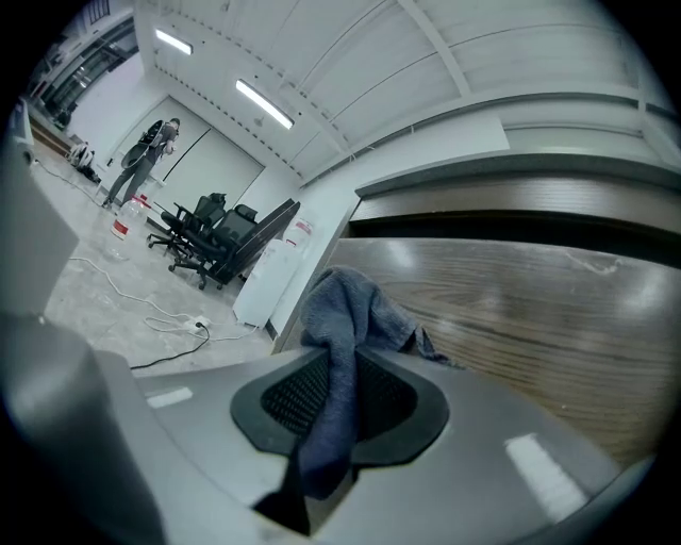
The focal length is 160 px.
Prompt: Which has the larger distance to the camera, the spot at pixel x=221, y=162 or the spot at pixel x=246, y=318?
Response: the spot at pixel x=221, y=162

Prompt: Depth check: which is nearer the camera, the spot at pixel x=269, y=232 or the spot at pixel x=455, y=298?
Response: the spot at pixel x=455, y=298

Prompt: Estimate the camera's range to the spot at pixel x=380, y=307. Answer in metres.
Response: 0.11 m

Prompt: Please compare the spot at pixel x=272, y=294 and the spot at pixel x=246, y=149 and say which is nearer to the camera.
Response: the spot at pixel x=272, y=294

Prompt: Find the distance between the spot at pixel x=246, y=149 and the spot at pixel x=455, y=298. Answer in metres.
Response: 4.29 m

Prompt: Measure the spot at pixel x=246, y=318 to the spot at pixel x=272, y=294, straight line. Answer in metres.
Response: 0.32 m

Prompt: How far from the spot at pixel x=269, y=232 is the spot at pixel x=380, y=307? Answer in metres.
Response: 2.47 m

